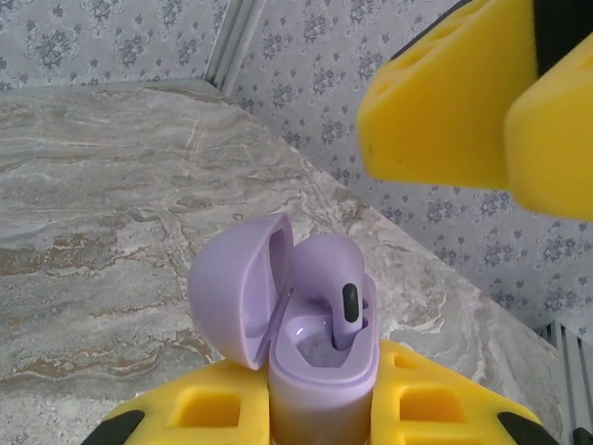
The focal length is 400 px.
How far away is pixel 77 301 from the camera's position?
0.307 metres

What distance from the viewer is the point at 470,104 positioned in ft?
0.305

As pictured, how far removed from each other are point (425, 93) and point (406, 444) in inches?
2.77

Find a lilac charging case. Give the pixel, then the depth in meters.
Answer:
(323, 357), 0.078 meters

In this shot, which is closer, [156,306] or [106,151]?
[156,306]

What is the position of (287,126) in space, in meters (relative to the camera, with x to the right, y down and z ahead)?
(-0.016, -0.180, 0.753)

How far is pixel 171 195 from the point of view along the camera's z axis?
0.443 meters

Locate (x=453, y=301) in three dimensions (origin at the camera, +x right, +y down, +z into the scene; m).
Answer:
(0.213, 0.107, 0.536)

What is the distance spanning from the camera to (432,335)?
0.464m

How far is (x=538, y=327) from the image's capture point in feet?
2.115

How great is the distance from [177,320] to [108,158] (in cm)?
21.6

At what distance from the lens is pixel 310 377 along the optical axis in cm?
6.7

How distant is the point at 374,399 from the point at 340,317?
0.058 feet

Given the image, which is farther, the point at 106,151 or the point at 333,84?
the point at 333,84

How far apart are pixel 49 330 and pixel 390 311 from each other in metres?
0.333

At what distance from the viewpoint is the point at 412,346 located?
434 millimetres

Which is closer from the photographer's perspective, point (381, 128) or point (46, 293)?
point (381, 128)

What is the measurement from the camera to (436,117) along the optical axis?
0.092m
